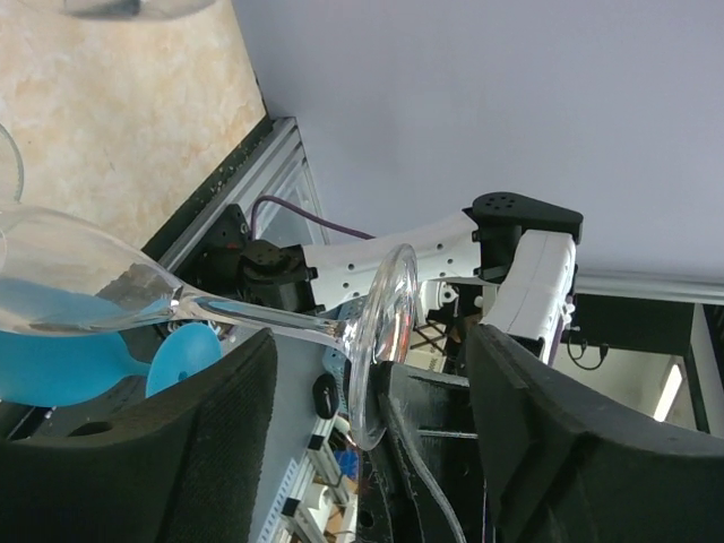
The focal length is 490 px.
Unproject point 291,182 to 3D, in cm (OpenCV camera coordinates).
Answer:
(-11.4, -14.4, 79.6)

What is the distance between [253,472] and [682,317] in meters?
1.012

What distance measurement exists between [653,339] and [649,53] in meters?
0.585

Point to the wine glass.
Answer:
[61, 266]

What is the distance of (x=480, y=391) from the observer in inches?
4.74

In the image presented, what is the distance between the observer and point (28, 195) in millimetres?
393

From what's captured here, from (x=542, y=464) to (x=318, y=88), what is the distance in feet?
2.411

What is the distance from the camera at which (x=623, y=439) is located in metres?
0.058

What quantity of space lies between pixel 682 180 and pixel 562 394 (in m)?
0.714

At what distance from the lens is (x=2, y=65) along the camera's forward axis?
367 mm

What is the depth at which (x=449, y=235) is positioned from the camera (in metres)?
0.541

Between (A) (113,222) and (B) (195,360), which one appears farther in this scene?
(A) (113,222)

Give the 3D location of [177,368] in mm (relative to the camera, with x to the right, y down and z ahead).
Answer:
(-123, 65, 330)

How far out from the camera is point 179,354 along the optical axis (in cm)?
32.9

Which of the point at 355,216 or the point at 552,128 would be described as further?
the point at 355,216

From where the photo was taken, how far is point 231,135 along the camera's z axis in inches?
25.21

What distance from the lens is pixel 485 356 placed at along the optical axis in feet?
0.381

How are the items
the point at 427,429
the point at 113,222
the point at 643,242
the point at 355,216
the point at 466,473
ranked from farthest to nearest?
the point at 355,216
the point at 643,242
the point at 113,222
the point at 466,473
the point at 427,429
